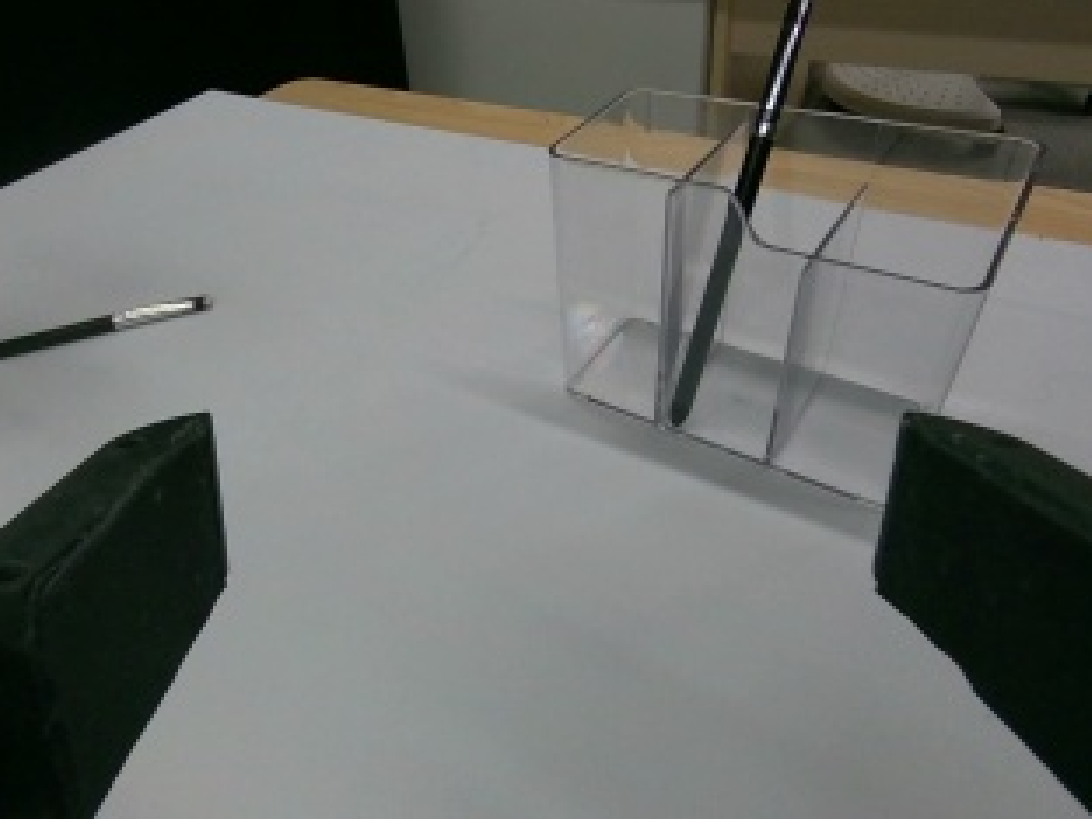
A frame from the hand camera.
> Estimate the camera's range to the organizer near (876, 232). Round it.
10 inches
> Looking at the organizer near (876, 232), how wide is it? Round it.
5 inches
